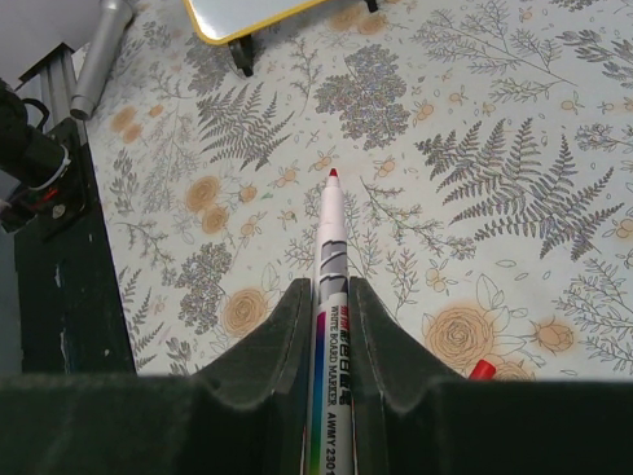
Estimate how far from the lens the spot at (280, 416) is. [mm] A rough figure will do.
~65 mm

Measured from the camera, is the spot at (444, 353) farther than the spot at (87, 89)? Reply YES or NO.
NO

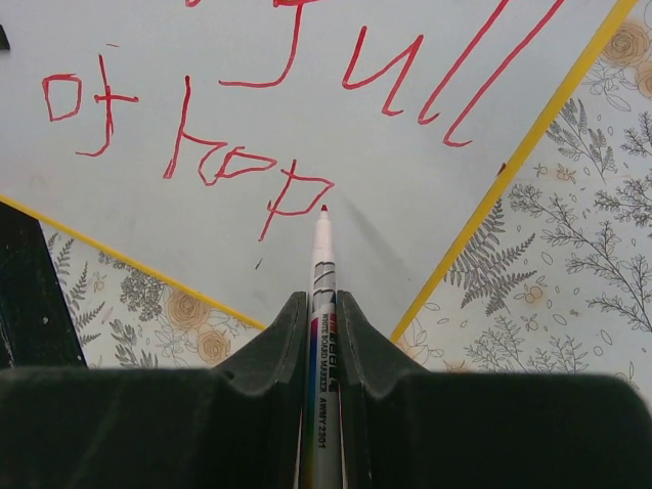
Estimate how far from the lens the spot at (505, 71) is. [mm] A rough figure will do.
~170 mm

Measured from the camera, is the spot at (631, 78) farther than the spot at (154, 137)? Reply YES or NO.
YES

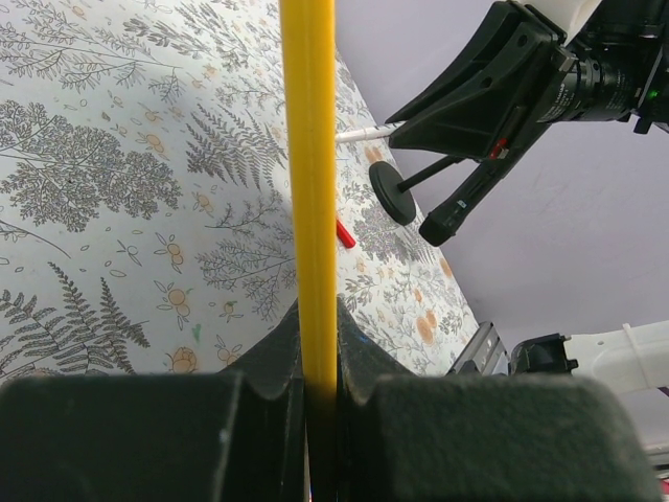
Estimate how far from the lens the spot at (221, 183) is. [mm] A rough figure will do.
~362 mm

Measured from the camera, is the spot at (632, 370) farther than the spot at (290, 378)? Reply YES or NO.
YES

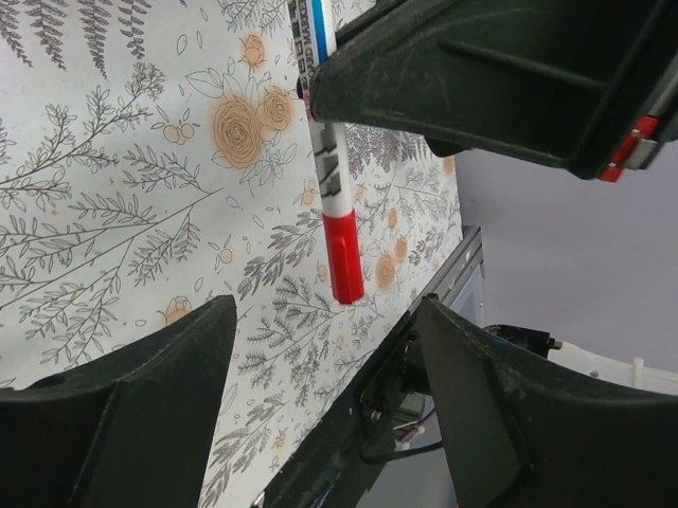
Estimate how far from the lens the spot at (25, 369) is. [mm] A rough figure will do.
~173 mm

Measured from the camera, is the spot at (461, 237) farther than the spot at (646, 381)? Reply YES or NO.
YES

